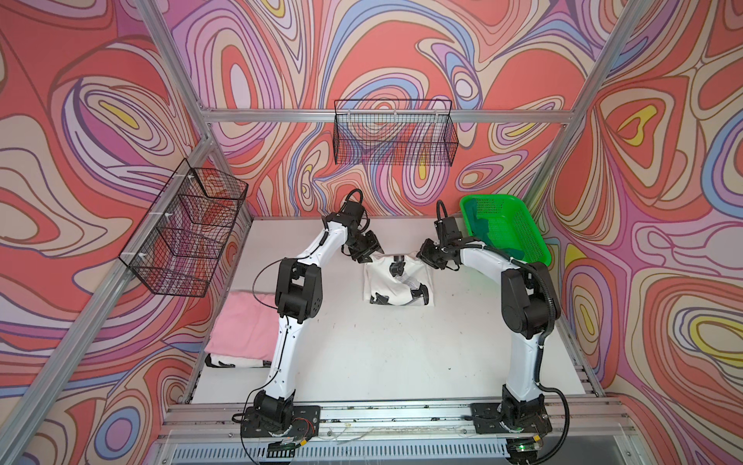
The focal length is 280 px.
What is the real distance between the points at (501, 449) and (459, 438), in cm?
10.3
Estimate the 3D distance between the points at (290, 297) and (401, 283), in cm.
46.4
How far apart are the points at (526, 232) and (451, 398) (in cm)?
69.5
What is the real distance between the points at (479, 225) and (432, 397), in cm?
72.5
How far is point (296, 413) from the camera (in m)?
0.752
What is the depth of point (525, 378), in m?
0.615
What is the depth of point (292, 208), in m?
1.250
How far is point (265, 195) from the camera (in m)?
1.196
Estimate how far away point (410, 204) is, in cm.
125.1
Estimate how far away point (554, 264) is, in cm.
105.4
